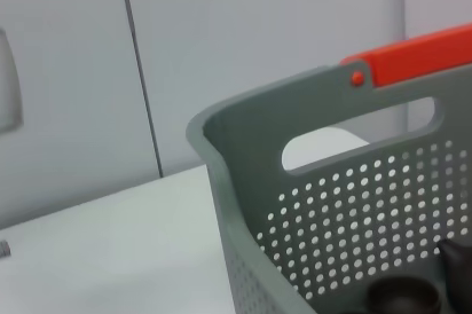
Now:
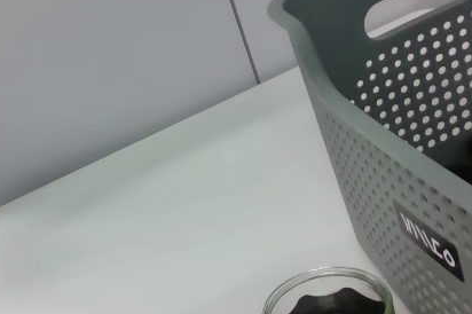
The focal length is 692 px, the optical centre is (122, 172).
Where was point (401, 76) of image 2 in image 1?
[312, 213]
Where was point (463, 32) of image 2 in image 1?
[378, 177]
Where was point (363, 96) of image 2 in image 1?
[272, 230]
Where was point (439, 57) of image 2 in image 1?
[351, 199]
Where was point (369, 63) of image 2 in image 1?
[281, 197]
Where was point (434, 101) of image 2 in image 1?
[342, 243]
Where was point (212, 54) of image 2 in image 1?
[120, 142]
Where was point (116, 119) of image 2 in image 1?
[8, 196]
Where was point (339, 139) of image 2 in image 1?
[248, 286]
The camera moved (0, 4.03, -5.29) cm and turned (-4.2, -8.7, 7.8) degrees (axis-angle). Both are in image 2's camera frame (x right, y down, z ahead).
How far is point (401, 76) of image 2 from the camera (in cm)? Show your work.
Match in image 1: (312, 213)
Lens distortion: small
Corrected for the turn = (312, 213) rotated by (4.2, 8.7, -7.8) degrees = (431, 128)
Disparity in y = 128 - 76 = 52 px
Pixels from centre = 128 - 172 = -44 px
Depth = (focal length * move down - pixels from centre * move ahead) / disparity = (692 * 4.03 - (-44) * (-5.29)) / 52 = (2788.76 - 232.76) / 52 = 2556 / 52 = 49.2 cm
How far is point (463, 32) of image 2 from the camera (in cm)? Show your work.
Match in image 1: (378, 177)
Lens distortion: too large to triangulate
Depth by eye ≈ 49.7 cm
